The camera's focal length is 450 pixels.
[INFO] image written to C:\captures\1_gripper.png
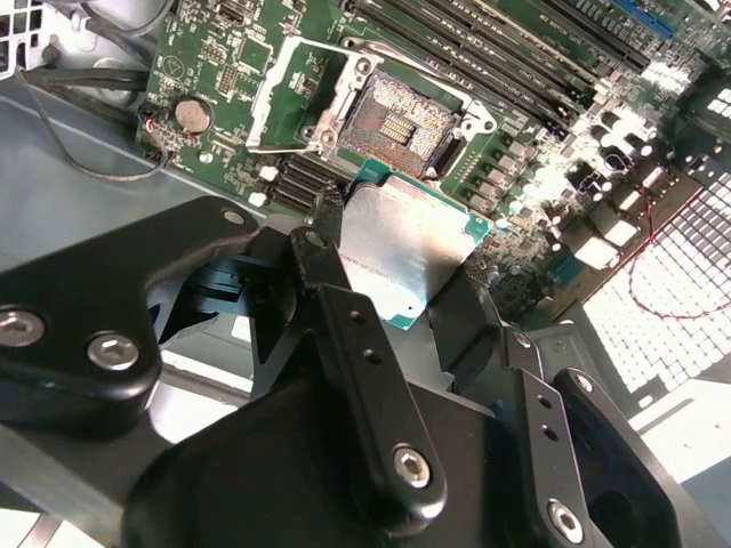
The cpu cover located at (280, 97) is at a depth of 10.5 in.
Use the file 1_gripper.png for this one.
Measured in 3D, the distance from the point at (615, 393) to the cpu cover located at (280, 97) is 10.1 in.
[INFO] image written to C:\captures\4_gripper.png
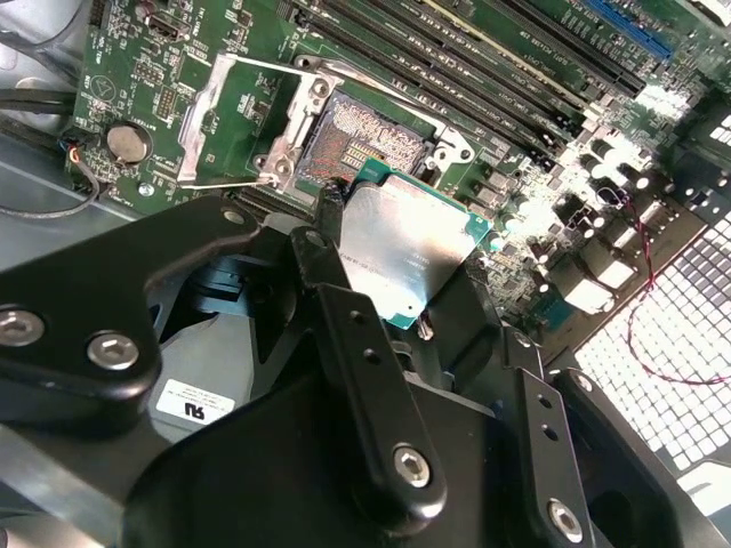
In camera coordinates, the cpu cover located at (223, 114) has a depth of 9.1 in.
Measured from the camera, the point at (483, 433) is 3.5 in away.
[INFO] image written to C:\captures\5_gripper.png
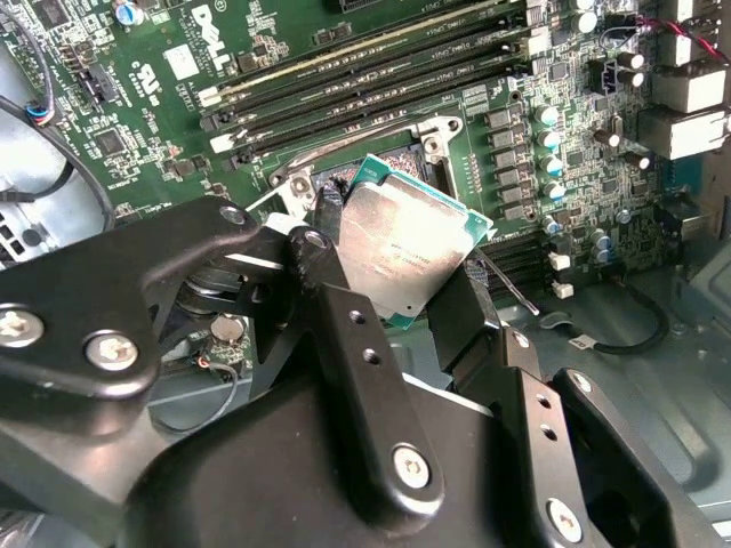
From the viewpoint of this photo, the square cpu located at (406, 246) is 5.6 in away.
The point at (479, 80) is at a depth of 8.5 in.
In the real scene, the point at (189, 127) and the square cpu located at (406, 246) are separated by 5.7 in, point to point.
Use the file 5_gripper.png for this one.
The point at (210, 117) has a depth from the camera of 8.1 in.
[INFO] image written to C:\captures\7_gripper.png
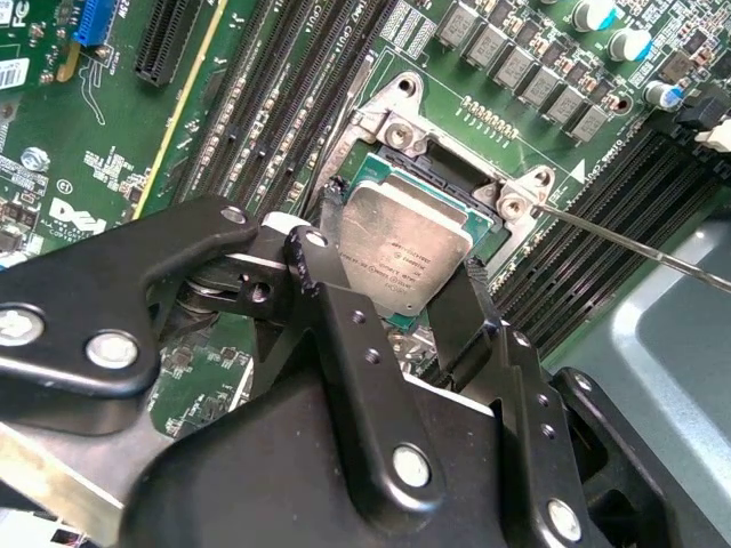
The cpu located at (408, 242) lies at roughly 5.8 in from the camera.
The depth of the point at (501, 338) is 4.6 in.
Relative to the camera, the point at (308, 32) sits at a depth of 5.2 in.
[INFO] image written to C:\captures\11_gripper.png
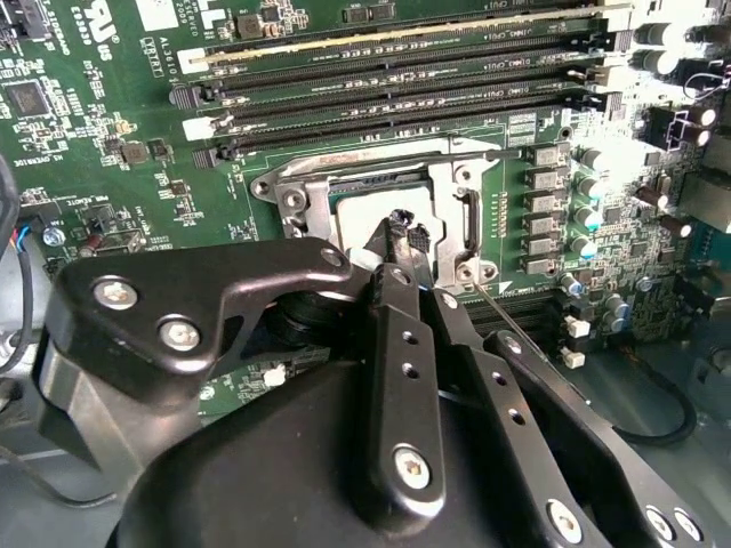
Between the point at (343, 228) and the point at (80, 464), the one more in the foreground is the point at (343, 228).
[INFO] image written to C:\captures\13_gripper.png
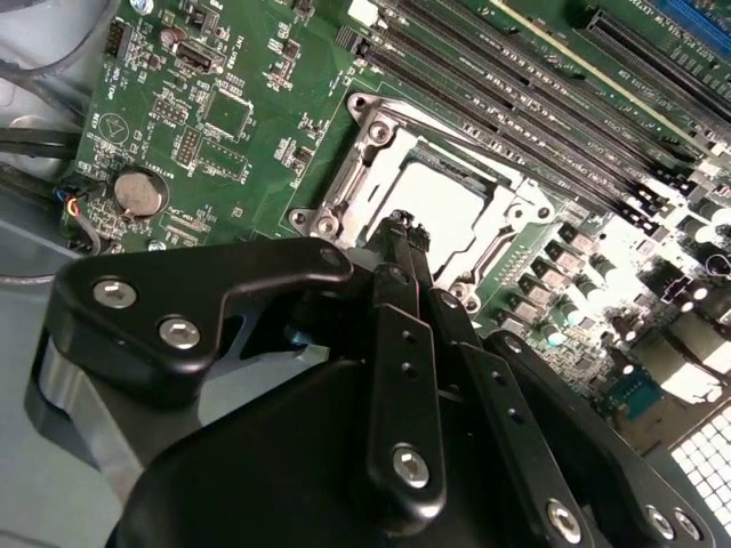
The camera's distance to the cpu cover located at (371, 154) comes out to 7.4 in.
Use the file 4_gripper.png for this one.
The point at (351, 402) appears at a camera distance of 2.7 in.
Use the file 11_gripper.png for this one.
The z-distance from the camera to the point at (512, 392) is 3.6 in.
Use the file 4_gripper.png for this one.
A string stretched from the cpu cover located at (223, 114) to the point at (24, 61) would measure 4.3 in.
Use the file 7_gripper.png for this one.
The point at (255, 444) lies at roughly 2.4 in from the camera.
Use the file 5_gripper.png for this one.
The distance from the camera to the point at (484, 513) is 2.8 in.
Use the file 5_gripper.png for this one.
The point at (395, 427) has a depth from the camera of 2.7 in.
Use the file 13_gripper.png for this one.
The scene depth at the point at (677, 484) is 8.3 in.
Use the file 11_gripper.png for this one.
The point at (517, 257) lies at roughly 8.3 in from the camera.
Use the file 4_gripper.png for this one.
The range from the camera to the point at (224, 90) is 8.9 in.
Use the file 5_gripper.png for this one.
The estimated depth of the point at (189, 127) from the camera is 8.9 in.
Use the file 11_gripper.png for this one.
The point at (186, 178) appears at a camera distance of 7.0 in.
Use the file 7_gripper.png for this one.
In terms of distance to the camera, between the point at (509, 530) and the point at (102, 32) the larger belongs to the point at (102, 32).
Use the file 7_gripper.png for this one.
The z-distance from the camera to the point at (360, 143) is 5.8 in.
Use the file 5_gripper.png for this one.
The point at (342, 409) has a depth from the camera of 2.8 in.
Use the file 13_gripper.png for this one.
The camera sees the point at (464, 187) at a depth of 7.5 in.
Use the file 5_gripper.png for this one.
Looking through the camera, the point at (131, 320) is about 2.8 in away.
